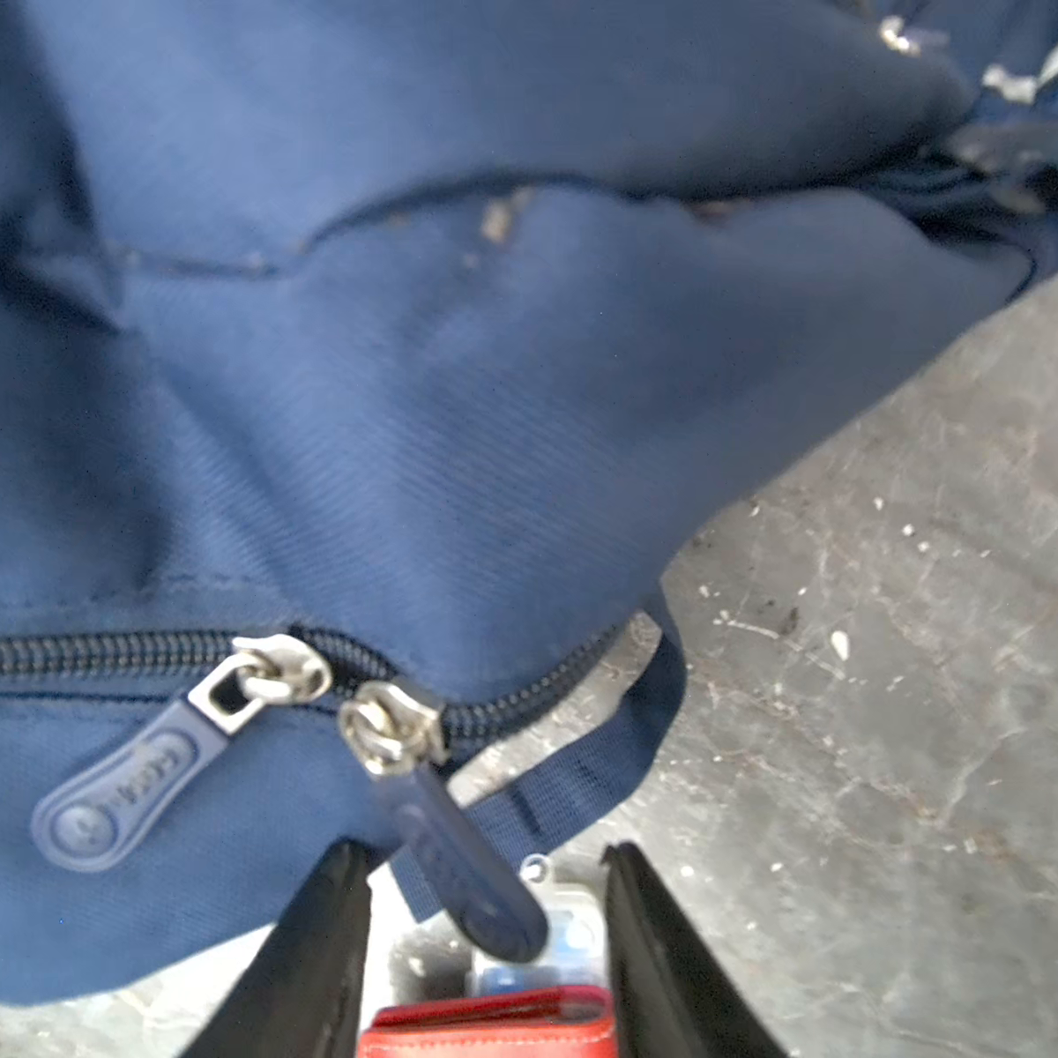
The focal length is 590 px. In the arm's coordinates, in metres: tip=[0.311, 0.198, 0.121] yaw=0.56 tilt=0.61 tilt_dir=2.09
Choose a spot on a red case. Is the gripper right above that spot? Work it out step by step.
Red case: at (555, 1023)
Where the gripper would land: (503, 867)
Error right in the image ≈ 0.019 m
Error up in the image ≈ -0.069 m
Image right, in the arm's axes = (cos(yaw), sin(yaw)) = (cos(0.56), sin(0.56)) = (0.847, 0.531)
Image up, in the arm's axes = (-sin(yaw), cos(yaw)) = (-0.531, 0.847)
Move = error right · image right + error up · image up = 0.019 · (0.847, 0.531) + (-0.069) · (-0.531, 0.847) = (0.053, -0.048) m
Target = tip + move = (0.311, 0.198) + (0.053, -0.048) = (0.364, 0.150) m
Length of the move = √(0.053² + (-0.048)²) = 0.072 m
Lined up (within 0.02 m)? 0.072 ≥ 0.02, so no
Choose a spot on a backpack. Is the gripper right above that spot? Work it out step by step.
Backpack: at (244, 358)
Where the gripper would land: (503, 867)
Error right in the image ≈ -0.026 m
Error up in the image ≈ 0.058 m
Image right, in the arm's axes = (cos(yaw), sin(yaw)) = (cos(0.56), sin(0.56)) = (0.847, 0.531)
Image up, in the arm's axes = (-sin(yaw), cos(yaw)) = (-0.531, 0.847)
Move = error right · image right + error up · image up = -0.026 · (0.847, 0.531) + 0.058 · (-0.531, 0.847) = (-0.053, 0.035) m
Target = tip + move = (0.311, 0.198) + (-0.053, 0.035) = (0.258, 0.233) m
Length of the move = √((-0.053)² + 0.035²) = 0.064 m
Lined up (within 0.02 m)? 0.064 ≥ 0.02, so no
